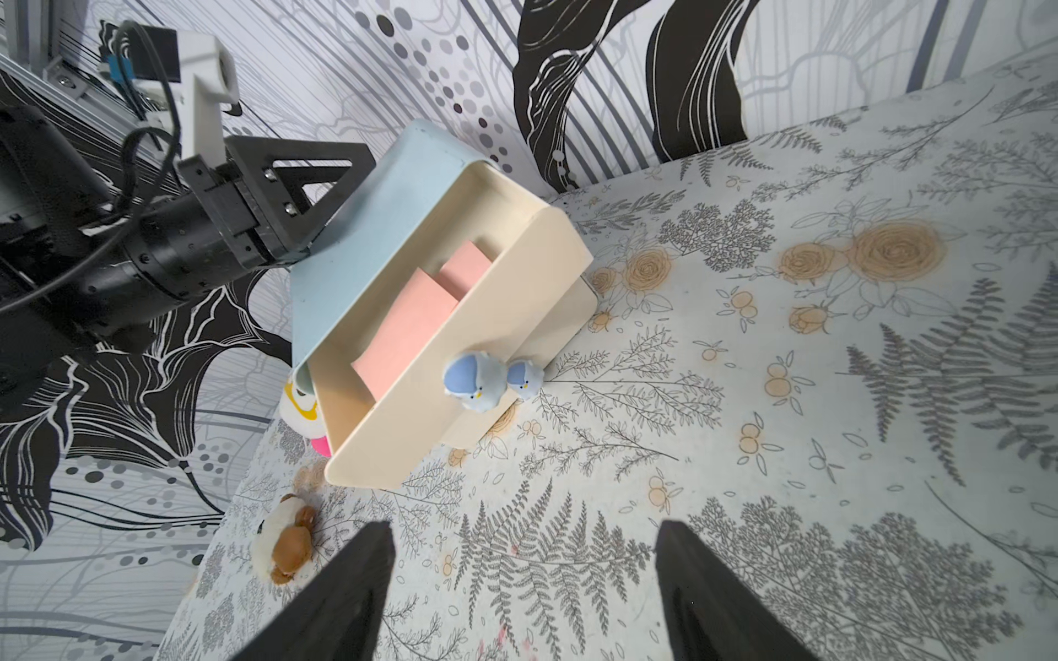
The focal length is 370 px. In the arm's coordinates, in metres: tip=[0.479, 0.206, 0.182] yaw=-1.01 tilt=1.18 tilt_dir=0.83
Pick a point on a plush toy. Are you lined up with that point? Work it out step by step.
Plush toy: at (281, 549)
Spot straight below the gripper: (688, 587)
Offset right in the picture ~ -0.401 m
Offset up in the picture ~ 0.040 m
Picture right, in the arm's axes = (cos(yaw), sin(yaw)) = (cos(-1.01), sin(-1.01)) = (0.532, -0.847)
Picture up, in the arm's axes = (-sin(yaw), cos(yaw)) = (0.847, 0.532)
Move = offset right * picture right + offset up * picture up = -0.401 * (0.532, -0.847) + 0.040 * (0.847, 0.532) = (-0.179, 0.361) m
Target = tip + move = (0.479, 0.206) + (-0.179, 0.361) = (0.300, 0.567) m
Distance to move = sqrt((-0.179)**2 + 0.361**2) = 0.403 m
Lined up (within 0.02 m)? 0.403 >= 0.02, so no
